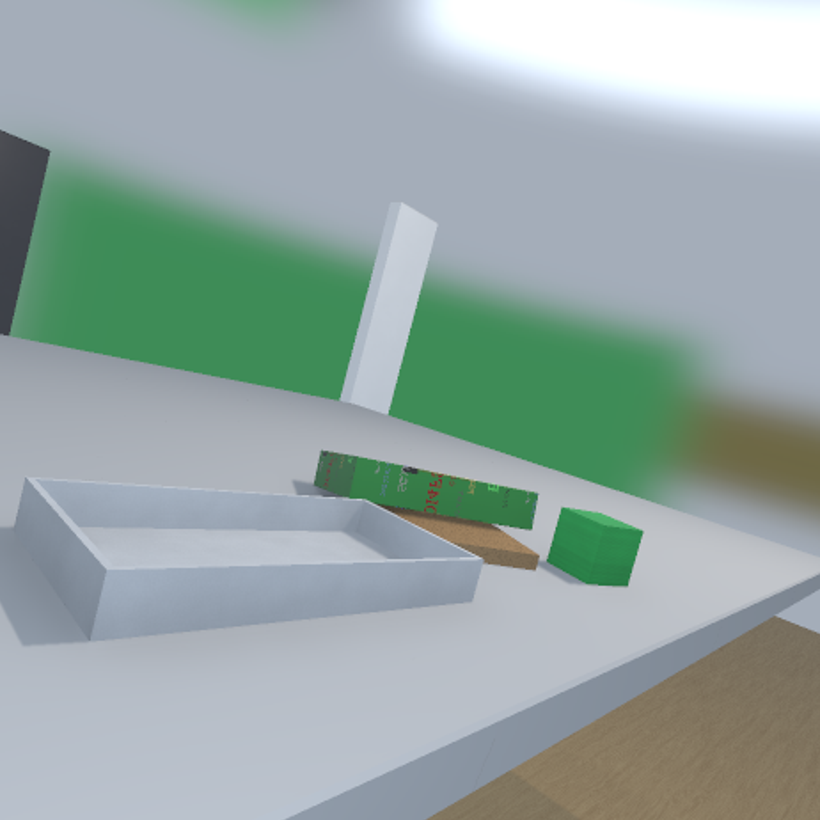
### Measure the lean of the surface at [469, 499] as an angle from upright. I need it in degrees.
9 degrees

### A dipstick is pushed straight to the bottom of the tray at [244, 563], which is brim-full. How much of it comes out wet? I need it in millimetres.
22 mm

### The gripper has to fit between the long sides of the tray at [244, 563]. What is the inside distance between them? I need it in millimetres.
101 mm

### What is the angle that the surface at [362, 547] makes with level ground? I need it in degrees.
1 degree

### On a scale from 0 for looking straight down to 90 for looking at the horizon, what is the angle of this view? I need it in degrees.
87 degrees

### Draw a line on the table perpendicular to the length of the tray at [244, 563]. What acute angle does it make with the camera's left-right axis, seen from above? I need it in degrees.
46 degrees

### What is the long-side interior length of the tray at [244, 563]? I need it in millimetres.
189 mm

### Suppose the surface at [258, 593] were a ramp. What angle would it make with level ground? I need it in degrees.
90 degrees

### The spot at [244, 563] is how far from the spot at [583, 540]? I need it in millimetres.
286 mm

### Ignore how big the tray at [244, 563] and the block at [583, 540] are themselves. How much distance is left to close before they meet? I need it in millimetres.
137 mm

